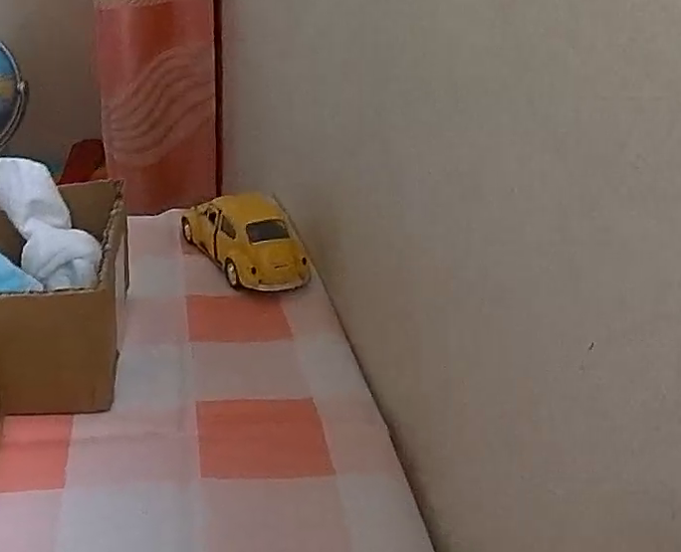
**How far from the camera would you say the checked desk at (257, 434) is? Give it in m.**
It's 0.318 m away.

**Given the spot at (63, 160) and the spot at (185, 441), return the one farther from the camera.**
The spot at (63, 160) is farther.

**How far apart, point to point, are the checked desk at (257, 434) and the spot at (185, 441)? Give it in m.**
That's roughly 0.032 m.

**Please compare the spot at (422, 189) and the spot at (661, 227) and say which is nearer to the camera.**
The spot at (661, 227) is closer.

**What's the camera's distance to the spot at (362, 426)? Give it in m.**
The depth is 0.331 m.

